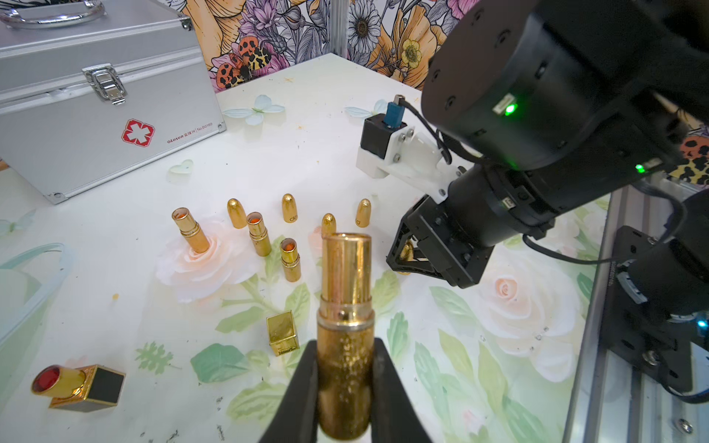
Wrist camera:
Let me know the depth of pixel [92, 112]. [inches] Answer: 12.4 inches
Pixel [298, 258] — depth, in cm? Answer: 26.5 centimeters
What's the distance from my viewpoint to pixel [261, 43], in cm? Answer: 61.3 centimeters
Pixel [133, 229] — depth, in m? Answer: 0.322 meters
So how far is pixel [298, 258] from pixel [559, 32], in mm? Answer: 242 millimeters
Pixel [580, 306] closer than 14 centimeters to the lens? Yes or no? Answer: no
